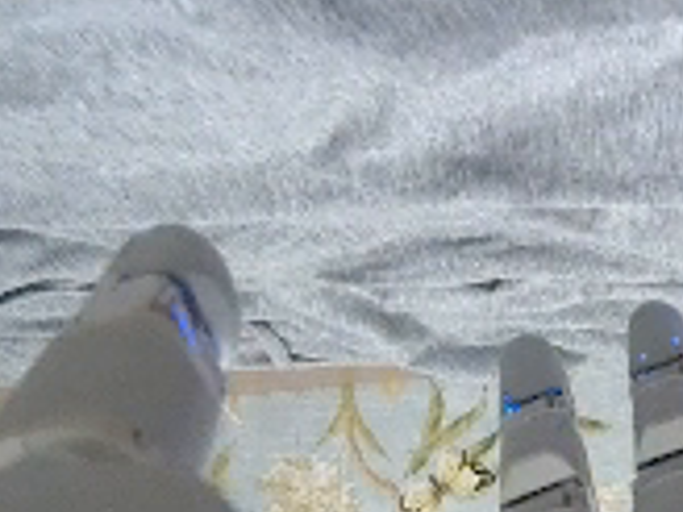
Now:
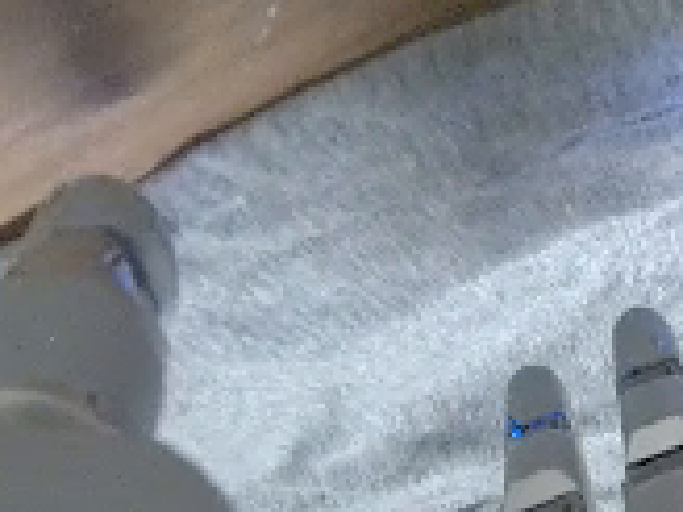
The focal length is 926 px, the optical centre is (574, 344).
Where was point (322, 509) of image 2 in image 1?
[345, 201]
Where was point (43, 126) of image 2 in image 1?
out of view
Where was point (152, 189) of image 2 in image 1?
out of view
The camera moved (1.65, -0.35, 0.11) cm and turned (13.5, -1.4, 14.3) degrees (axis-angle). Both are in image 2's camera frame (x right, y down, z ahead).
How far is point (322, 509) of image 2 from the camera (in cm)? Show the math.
Same point in image 1: (345, 201)
Lens distortion: small, but non-square pixels can throw off triangulation
Estimated depth ≈ 32.7 cm
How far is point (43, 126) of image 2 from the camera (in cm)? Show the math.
Same point in image 1: out of view, so can't triangulate
Estimated depth ≈ 15.8 cm
